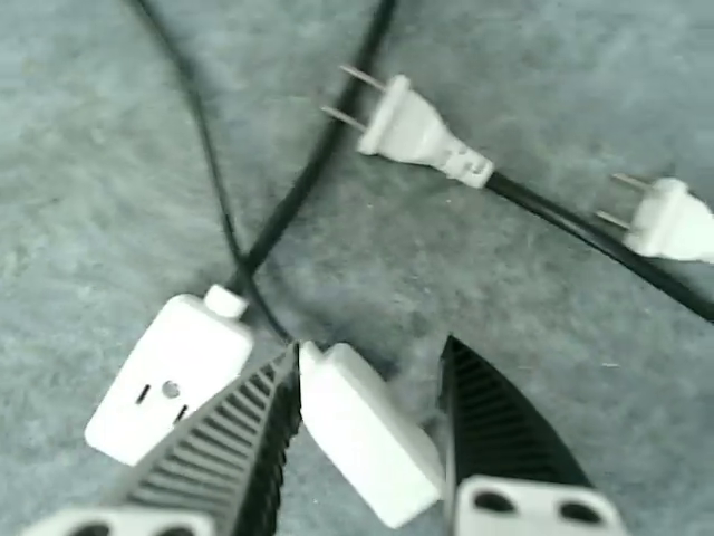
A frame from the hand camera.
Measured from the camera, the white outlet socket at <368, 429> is 6 in away.
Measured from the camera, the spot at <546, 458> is 3 in away.
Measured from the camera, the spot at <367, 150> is 6 in away.
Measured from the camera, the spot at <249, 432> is 4 in away.
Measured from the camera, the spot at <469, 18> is 6 in away.
